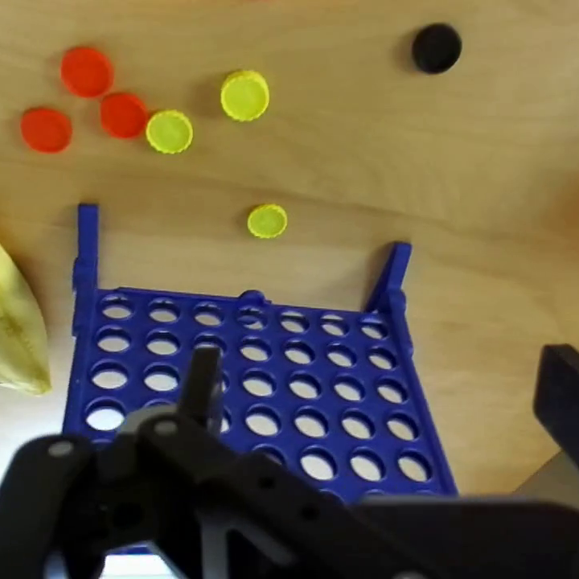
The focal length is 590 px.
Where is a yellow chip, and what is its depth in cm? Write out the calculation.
Location: (245, 87)
Edges: (244, 71), (244, 121)
Apparent size = 121 - 71 = 50 px
True size ~ 3.3 cm
Depth = focal length * true size / apparent size = 590 * 3.3 / 50 = 38.9 cm
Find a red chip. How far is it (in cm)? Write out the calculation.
Location: (124, 111)
Edges: (100, 115), (147, 115)
Apparent size = 147 - 100 = 47 px
True size ~ 3.1 cm
Depth = focal length * true size / apparent size = 590 * 3.1 / 47 = 38.9 cm
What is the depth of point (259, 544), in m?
0.085
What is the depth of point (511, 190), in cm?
48.7
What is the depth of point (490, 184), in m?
0.480
